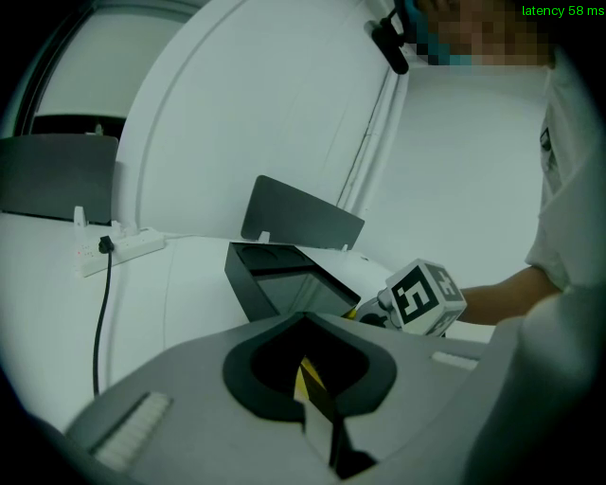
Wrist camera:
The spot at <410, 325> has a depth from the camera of 4.8 inches.
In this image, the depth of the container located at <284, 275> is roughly 11.8 inches.
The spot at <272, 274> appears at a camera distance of 11.2 inches.
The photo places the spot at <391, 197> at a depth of 37.1 inches.
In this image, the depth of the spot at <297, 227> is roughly 24.9 inches.
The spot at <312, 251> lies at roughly 28.3 inches from the camera.
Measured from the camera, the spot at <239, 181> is 19.5 inches away.
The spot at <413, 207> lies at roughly 33.1 inches from the camera.
